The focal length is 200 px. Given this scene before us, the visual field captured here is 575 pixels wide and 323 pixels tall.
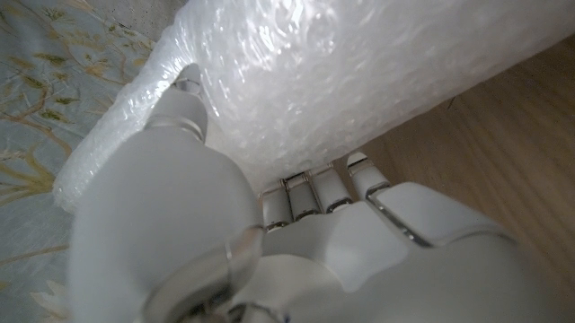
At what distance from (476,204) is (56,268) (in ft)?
1.577

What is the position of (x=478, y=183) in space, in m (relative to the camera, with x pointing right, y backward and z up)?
(0.146, -0.149, -0.012)

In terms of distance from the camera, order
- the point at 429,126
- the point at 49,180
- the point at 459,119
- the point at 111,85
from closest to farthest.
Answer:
the point at 459,119, the point at 429,126, the point at 49,180, the point at 111,85

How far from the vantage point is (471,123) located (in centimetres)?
17.2

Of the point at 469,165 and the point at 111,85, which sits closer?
the point at 469,165

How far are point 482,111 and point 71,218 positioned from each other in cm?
53.0

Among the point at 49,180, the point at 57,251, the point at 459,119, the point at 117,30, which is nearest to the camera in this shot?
the point at 459,119

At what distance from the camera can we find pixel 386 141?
247mm

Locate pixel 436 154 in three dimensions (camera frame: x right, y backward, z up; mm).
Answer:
(143, -187, 10)

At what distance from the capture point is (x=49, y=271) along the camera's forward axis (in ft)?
0.884

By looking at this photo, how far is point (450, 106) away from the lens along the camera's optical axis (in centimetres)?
19.5

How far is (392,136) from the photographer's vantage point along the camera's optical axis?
0.242 m

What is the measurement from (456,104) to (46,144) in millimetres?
594

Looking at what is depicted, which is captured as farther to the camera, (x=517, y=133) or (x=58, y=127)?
(x=58, y=127)

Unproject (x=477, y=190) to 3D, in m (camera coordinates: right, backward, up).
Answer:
(0.144, -0.148, -0.016)

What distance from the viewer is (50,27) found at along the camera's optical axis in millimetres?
504

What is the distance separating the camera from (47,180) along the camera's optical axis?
31.7 cm

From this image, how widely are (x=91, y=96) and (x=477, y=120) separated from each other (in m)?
0.664

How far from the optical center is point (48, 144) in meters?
0.346

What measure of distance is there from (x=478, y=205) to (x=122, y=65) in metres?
0.778

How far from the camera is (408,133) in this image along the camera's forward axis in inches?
8.82

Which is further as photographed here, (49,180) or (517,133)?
(49,180)

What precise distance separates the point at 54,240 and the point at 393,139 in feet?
1.571
